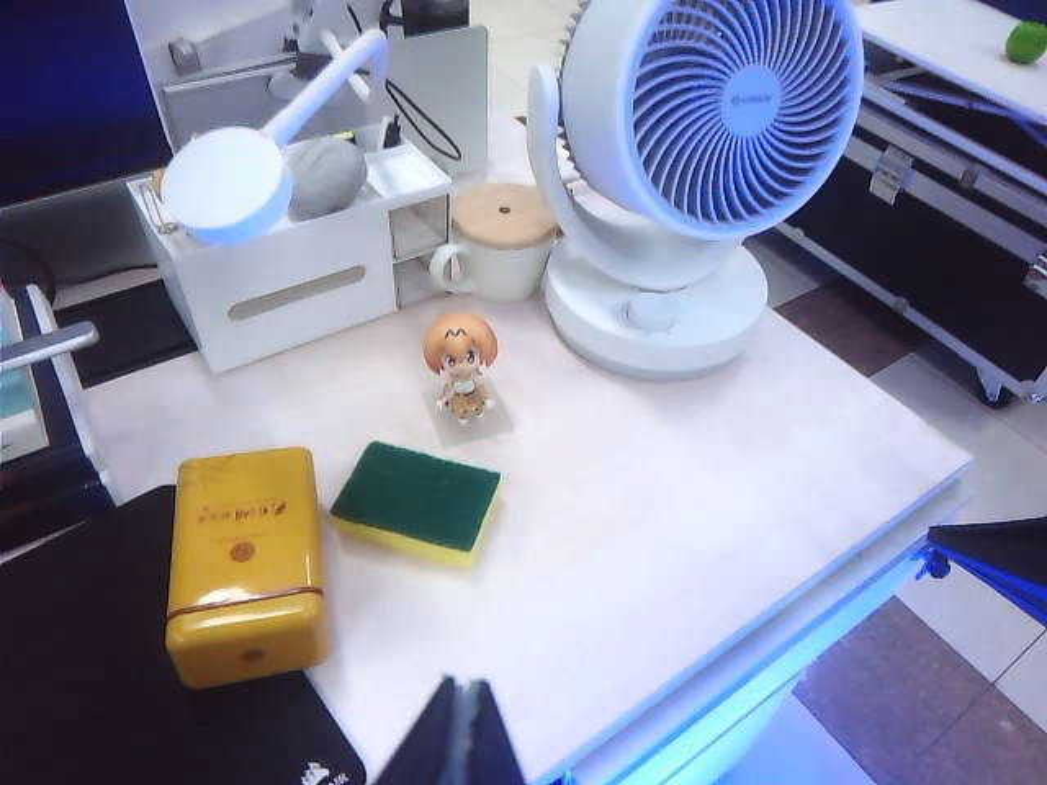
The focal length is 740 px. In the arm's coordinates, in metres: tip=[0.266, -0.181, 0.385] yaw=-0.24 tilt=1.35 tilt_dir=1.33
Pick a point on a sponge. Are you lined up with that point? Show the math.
Sponge: at (414, 502)
Going straight down, the gripper lands: below the picture
Error right in the picture ≈ -0.077 m
Error up in the picture ≈ 0.293 m
Picture right, in the arm's axes = (cos(yaw), sin(yaw)) = (cos(-0.24), sin(-0.24)) = (0.971, -0.238)
Picture up, in the arm's axes = (-sin(yaw), cos(yaw)) = (0.238, 0.971)
Move = error right * picture right + error up * picture up = -0.077 * (0.971, -0.238) + 0.293 * (0.238, 0.971) = (-0.005, 0.303) m
Target = tip + move = (0.266, -0.181) + (-0.005, 0.303) = (0.261, 0.122) m
Distance to move = sqrt((-0.005)^2 + 0.303^2) = 0.303 m
Lined up (within 0.02 m)? 0.303 >= 0.02, so no
